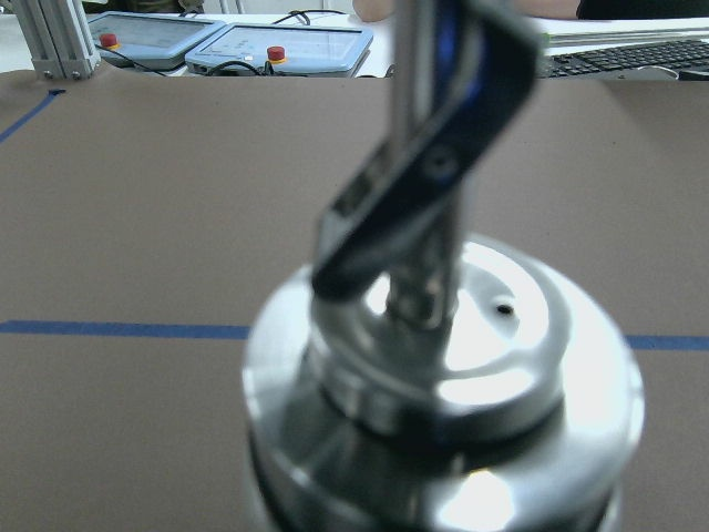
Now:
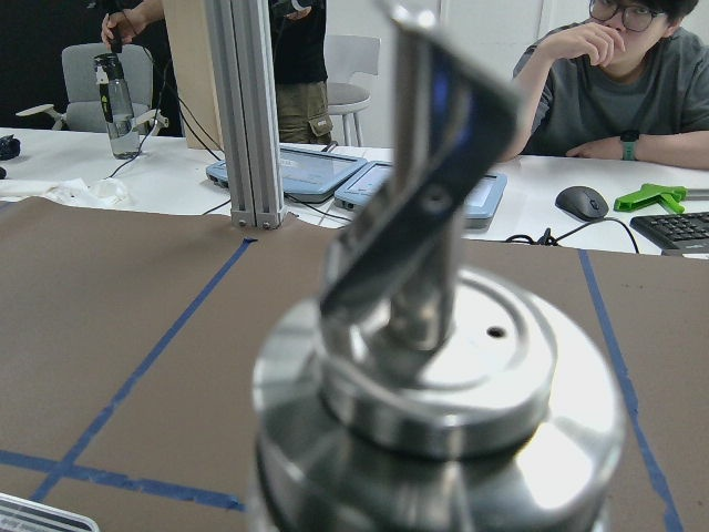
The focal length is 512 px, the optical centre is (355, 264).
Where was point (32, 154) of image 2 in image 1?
out of view
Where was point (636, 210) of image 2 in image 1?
hidden
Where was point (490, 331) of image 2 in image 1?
moved
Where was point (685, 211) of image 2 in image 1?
[545, 54]
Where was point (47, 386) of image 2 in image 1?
out of view
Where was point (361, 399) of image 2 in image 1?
moved
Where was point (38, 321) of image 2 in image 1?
out of view
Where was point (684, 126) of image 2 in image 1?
out of view
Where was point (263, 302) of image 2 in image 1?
[61, 147]
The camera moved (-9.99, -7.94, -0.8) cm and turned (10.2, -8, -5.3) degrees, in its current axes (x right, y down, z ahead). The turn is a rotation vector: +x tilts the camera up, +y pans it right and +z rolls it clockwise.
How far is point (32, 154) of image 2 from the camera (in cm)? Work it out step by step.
Match in image 1: out of view, so can't triangulate
Depth by eye ≈ 129.9 cm
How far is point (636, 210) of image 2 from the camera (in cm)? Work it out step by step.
Match in image 1: hidden, so can't triangulate
Depth by eye ≈ 95.0 cm
